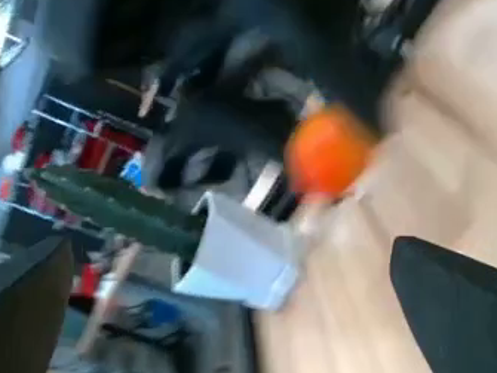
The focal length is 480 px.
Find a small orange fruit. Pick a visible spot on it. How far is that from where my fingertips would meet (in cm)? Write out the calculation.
Where the fingertips would meet: at (236, 262), depth ≈ 11.0 cm
Small orange fruit: at (331, 143), depth ≈ 16.7 cm
Forward = object depth - fingertip depth = 16.7 - 11.0 = 5.7 cm
Right of the fingertips ≈ 3.8 cm
Down from the fingertips ≈ -3.1 cm
Total distance = sqrt(forward^2 + right^2 + down^2) = sqrt(5.7^2 + 3.8^2 + (-3.1)^2) = 7.5 cm
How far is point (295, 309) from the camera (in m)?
0.611
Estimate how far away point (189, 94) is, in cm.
22.6
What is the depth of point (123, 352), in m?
3.046
